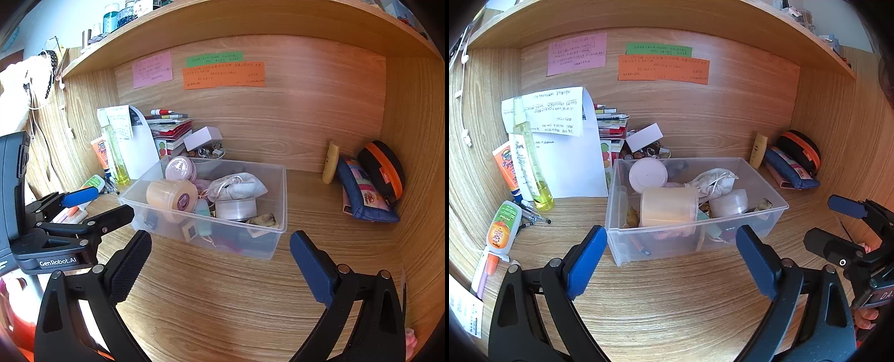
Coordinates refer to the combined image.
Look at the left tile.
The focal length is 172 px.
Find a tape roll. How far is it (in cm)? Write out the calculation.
Pixel: (236, 207)
Endpoints: (215, 212), (256, 208)
Size in the image = sqrt((256 - 215)**2 + (212 - 208)**2) = 41 px
Real size ~ 6.3 cm
Depth = focal length * real size / size in the image = 172 * 6.3 / 41 = 26.4 cm
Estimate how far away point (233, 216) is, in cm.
24.6
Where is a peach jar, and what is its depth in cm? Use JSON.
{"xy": [167, 196], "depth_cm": 24.0}
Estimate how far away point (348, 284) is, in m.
0.047
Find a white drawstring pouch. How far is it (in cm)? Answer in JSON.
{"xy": [236, 186], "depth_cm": 27.3}
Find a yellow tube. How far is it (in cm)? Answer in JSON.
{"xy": [331, 161], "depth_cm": 32.9}
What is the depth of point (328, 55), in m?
0.241
